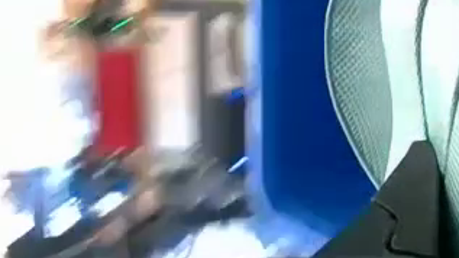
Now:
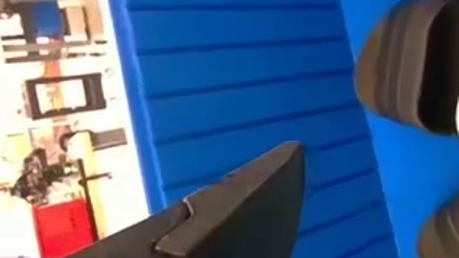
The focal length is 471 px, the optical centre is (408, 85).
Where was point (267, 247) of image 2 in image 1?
on the gripper
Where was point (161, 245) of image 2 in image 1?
on the gripper
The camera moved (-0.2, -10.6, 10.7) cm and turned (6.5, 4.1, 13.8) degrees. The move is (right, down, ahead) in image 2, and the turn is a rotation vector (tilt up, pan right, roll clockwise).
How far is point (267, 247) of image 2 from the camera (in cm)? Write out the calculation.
Same point in image 1: it moves with the camera, so can't triangulate
Depth by eye ~ 8.3 cm
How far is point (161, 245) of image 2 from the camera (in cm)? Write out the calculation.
Same point in image 1: it moves with the camera, so can't triangulate
Depth by eye ~ 6.0 cm
